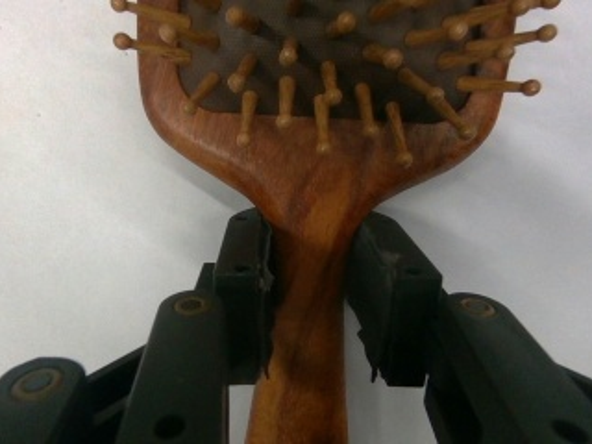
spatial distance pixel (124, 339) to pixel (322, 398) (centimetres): 6
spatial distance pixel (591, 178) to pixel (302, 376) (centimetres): 10
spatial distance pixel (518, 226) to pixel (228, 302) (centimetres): 9
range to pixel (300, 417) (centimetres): 8
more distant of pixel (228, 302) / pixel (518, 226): pixel (518, 226)
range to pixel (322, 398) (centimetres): 8
